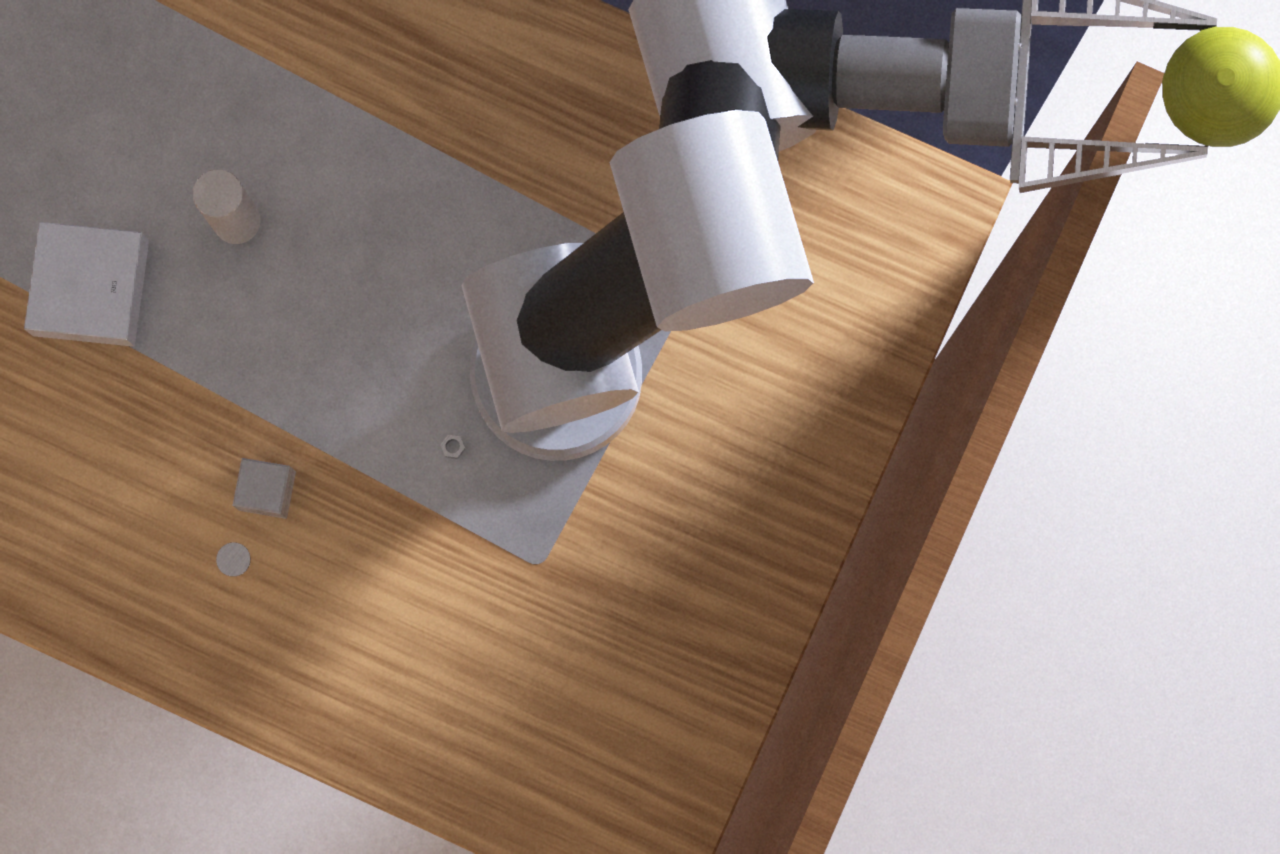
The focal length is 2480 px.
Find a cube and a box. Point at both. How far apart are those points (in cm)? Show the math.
Cube: pixel (264, 488), depth ~ 180.7 cm
Box: pixel (86, 284), depth ~ 183.4 cm
Gap in the image plane ~ 20.2 cm
Depth gap = 183.4 - 180.7 = 2.7 cm
Total distance = sqrt(gap in the image plane**2 + depth gap**2) = sqrt(20.2**2 + 2.7**2) = 20.4 cm
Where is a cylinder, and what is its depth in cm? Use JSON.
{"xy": [226, 206], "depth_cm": 178.4}
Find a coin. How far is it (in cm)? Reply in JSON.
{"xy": [233, 559], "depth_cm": 183.3}
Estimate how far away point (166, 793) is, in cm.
268.4
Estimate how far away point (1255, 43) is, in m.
1.476
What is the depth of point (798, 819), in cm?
152.9
